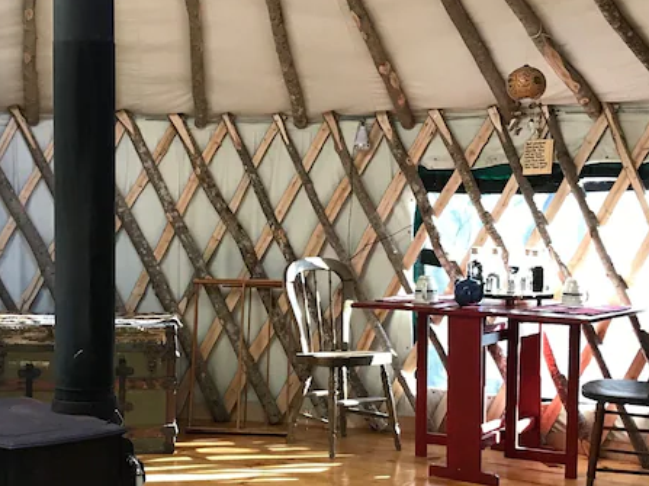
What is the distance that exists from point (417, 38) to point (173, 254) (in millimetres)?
1608

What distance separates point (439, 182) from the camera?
212 inches

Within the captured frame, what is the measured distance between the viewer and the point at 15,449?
2.47 metres

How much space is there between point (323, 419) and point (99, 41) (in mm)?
3178

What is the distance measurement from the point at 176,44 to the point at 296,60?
523 mm

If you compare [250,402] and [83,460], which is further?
[250,402]

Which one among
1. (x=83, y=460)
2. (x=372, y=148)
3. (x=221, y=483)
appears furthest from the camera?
(x=372, y=148)

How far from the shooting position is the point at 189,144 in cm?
564

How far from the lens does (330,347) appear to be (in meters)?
5.36

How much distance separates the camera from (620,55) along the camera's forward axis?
15.4 feet

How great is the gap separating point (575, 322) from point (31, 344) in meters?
2.21

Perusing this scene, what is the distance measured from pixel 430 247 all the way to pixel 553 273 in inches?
22.0

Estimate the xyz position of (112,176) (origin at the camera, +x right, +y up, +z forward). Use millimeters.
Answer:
(-510, 161, 2896)

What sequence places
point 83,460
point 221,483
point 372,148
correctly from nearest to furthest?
point 83,460 < point 221,483 < point 372,148

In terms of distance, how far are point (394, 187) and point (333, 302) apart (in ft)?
1.93

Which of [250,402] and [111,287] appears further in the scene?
[250,402]

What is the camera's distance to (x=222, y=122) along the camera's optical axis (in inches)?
220

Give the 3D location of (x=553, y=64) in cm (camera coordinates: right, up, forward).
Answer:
(87, 68, 476)

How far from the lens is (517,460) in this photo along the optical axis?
16.5 ft

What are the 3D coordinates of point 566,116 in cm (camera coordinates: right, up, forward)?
(99, 52, 513)

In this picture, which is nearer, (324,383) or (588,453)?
(588,453)

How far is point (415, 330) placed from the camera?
5219 millimetres

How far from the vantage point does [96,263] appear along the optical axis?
286 centimetres
